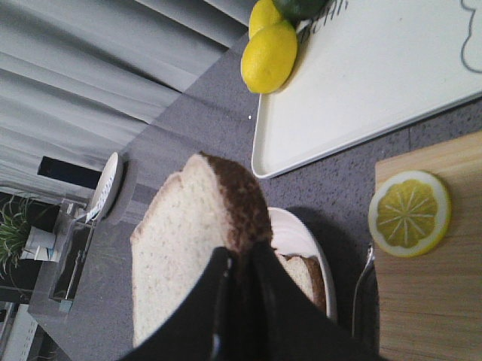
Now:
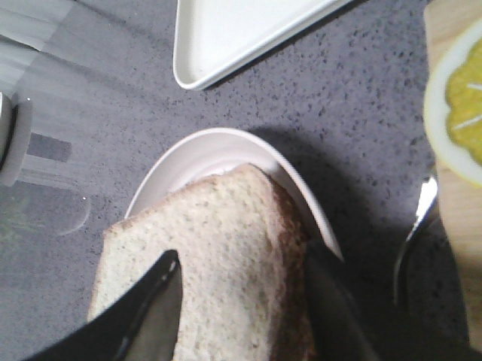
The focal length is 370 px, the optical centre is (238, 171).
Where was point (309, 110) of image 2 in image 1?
[327, 201]
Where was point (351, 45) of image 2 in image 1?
[349, 169]
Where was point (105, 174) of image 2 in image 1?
hidden
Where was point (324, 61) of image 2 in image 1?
[336, 175]
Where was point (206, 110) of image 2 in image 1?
[270, 190]
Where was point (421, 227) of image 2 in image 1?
[367, 269]
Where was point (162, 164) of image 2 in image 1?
hidden
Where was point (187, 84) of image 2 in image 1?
[259, 175]
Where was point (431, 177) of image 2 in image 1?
[373, 245]
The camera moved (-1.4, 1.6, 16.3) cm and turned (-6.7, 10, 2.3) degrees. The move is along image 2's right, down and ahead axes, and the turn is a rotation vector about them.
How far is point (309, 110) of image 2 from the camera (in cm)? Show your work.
Same point in image 1: (327, 201)
Lens distortion: small
Corrected for the turn = (327, 201) rotated by (6.7, -10, -2.3) degrees = (261, 155)
Parallax in x = 261 - 309 = -48 px
Pixels from centre = 261 - 238 = 23 px
Depth = (focal length × move right - pixels from centre × move ahead) / parallax = (370 × (-1.4) - 23 × 16.3) / (-48) = (-518 - 374.9) / (-48) = -892.9 / (-48) = 18.6 cm
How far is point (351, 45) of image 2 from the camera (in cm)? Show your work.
Same point in image 1: (349, 169)
Lens distortion: small
Corrected for the turn = (349, 169) rotated by (6.7, -10, -2.3) degrees = (281, 123)
Parallax in y = 123 - 45 = 78 px
Pixels from centre = 123 - 171 = -48 px
Depth = (focal length × move down - pixels from centre × move ahead) / parallax = (370 × 1.6 - (-48) × 16.3) / 78 = (592 - (-782.4)) / 78 = 1374.4 / 78 = 17.6 cm
